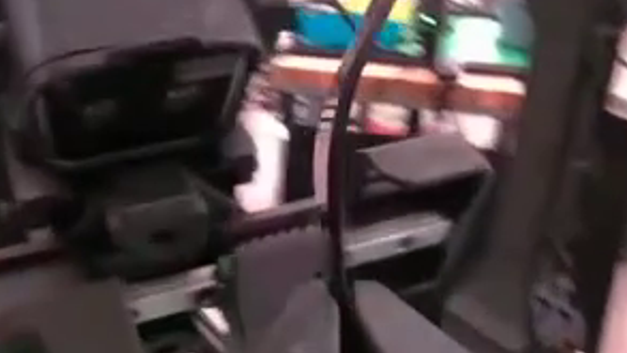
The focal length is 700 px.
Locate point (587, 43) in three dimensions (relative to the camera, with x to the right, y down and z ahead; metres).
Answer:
(0.142, -0.069, 0.376)

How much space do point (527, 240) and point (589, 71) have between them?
0.338ft

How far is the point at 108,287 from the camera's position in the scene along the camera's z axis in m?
0.15

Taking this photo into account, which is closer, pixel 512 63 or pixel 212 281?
pixel 212 281

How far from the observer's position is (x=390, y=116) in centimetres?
186.4

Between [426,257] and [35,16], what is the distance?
0.13 metres

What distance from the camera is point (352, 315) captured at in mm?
93

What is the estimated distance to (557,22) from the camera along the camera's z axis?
1.248 ft

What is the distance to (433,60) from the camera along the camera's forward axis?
180.6 centimetres

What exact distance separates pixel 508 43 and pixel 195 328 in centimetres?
203.4

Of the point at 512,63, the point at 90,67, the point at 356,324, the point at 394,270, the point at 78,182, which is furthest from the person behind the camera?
the point at 512,63

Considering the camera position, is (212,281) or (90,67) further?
(212,281)

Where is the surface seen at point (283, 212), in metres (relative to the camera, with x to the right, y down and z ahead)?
(-0.008, 0.009, 0.175)

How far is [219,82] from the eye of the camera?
145mm

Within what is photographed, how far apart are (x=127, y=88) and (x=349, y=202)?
0.237ft

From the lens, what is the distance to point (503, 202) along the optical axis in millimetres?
425

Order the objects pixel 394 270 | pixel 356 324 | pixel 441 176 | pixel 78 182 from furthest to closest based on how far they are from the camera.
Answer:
pixel 394 270 → pixel 441 176 → pixel 78 182 → pixel 356 324

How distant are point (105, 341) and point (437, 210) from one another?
99 mm

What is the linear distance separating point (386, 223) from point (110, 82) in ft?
0.30

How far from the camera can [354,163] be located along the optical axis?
18.6 cm

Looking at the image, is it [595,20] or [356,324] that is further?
[595,20]

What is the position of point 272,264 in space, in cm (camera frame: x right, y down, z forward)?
(-1.0, 2.0, 15.9)

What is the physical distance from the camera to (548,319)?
428 mm
